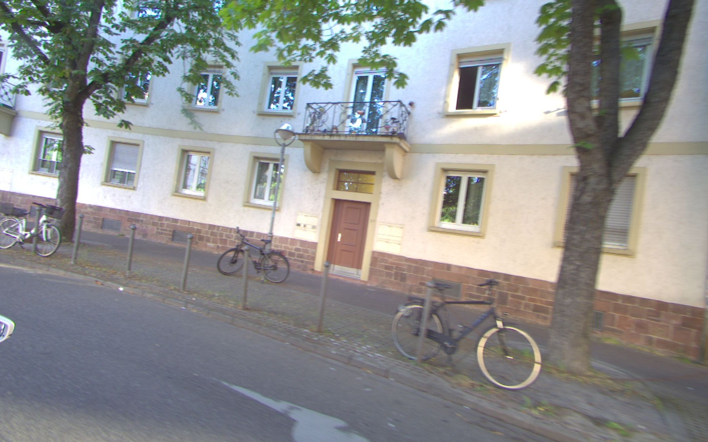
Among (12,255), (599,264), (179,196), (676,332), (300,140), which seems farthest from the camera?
(179,196)

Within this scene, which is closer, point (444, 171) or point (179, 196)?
point (444, 171)

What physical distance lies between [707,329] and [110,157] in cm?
1767

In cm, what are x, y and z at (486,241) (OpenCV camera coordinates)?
(325, 26, 903)

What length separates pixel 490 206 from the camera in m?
9.07

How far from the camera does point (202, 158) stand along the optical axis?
13.4 metres

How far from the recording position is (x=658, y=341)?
23.1 ft

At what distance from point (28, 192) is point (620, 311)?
19.3 m

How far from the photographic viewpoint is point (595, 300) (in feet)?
16.0

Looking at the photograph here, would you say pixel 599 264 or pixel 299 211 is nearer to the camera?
pixel 599 264

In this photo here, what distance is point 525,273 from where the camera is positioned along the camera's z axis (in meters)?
8.52

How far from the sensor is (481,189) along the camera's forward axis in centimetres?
979

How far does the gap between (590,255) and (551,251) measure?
12.0ft

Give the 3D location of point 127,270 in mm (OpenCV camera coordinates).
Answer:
(-4993, 836, 7966)

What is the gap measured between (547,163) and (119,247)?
12132mm

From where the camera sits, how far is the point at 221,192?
12.6 m

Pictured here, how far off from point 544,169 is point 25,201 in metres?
17.8

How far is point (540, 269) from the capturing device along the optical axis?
838 centimetres

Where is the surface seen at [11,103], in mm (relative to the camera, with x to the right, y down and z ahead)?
(-13180, -4704, 13938)

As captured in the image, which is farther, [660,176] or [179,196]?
[179,196]

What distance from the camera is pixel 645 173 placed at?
24.3ft

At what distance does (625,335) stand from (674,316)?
89 centimetres

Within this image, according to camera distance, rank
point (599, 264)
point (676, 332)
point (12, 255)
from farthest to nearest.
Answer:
point (12, 255)
point (676, 332)
point (599, 264)
